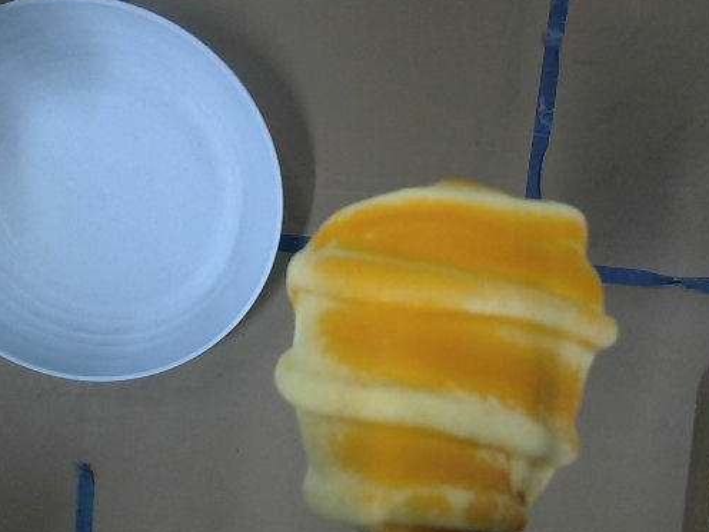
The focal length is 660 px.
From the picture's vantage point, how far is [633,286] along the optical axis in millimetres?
395

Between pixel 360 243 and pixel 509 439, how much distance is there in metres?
0.048

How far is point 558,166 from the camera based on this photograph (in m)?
0.387

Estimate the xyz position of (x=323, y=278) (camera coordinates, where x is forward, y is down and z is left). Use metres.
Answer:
(0.133, 0.002, 0.006)

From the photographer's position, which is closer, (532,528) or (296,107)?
(296,107)

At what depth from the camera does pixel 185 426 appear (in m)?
0.398

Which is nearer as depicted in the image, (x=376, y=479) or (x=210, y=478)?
(x=376, y=479)

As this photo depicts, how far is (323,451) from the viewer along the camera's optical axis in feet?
0.419

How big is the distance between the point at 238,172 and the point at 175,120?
4.5 centimetres

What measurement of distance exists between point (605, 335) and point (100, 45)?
321mm

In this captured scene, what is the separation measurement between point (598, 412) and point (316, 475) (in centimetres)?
31.9

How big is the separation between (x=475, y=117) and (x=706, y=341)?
196mm

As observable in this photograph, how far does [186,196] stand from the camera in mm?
383

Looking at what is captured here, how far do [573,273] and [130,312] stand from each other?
0.307 metres

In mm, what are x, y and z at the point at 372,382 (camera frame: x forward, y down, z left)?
(125, 22, -3)

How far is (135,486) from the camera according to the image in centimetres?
40.0

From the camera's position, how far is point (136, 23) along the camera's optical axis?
1.154 ft

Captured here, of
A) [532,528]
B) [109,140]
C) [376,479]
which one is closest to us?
[376,479]

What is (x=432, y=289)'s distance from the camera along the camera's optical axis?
0.128m

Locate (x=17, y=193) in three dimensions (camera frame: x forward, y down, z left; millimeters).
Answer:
(380, -41, 190)

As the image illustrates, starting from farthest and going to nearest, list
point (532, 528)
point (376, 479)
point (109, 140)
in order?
point (532, 528)
point (109, 140)
point (376, 479)

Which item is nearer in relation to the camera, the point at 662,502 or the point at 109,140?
the point at 109,140

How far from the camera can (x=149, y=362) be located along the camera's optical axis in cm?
37.6
